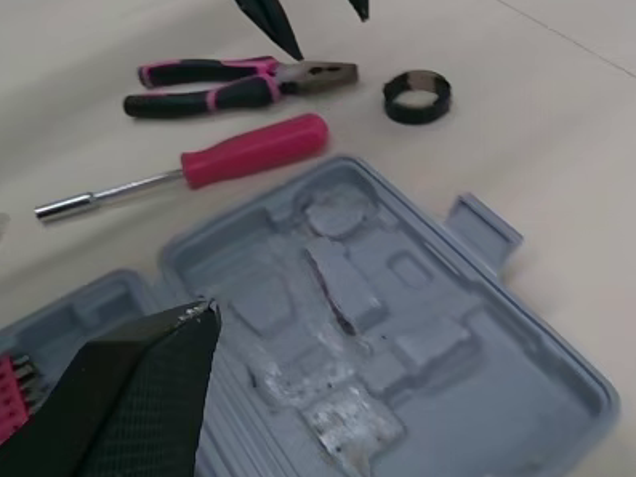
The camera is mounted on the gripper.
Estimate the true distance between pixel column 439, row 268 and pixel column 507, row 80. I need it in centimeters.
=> About 17.6cm.
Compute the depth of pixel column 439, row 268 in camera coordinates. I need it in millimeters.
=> Estimated at 298mm.
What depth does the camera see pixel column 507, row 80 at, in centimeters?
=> Around 40.9cm.
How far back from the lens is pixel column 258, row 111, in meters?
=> Estimated at 0.428m.
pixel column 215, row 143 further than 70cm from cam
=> No
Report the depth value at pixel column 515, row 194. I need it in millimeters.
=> Somewhere near 338mm.
